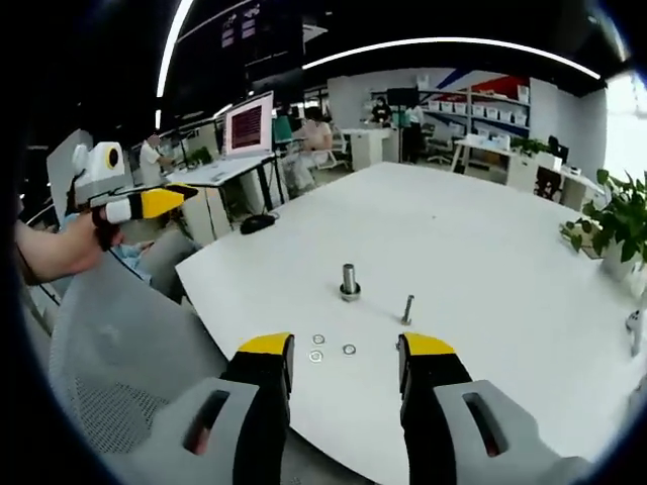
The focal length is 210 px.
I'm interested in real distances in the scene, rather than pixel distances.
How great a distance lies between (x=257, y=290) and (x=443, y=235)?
45.3 cm

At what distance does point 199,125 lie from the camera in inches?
153.15

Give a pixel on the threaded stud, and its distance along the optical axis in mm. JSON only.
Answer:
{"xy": [349, 281], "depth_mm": 338}

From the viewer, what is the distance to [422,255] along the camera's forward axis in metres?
0.44

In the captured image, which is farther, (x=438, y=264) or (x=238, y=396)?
(x=438, y=264)

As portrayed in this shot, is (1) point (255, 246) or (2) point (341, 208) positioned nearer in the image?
(1) point (255, 246)

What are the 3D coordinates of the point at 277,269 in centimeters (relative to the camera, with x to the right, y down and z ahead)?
(-13.6, 6.1, 44.2)

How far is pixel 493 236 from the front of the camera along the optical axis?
47.3 centimetres

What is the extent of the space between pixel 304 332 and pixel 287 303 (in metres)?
0.07

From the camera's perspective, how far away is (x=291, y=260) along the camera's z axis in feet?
1.53

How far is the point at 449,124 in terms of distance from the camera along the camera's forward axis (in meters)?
4.26

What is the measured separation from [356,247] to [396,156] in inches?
159.68

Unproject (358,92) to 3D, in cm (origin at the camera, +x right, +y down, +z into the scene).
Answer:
(50.5, -435.7, 514.1)

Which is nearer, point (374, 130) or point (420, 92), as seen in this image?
point (374, 130)

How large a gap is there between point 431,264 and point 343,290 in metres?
0.20

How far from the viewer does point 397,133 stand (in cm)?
373.6

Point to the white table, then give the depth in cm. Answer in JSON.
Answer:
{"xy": [485, 243], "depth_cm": 45.5}

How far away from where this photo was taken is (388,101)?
3590 millimetres

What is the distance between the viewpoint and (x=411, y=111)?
356.5 cm
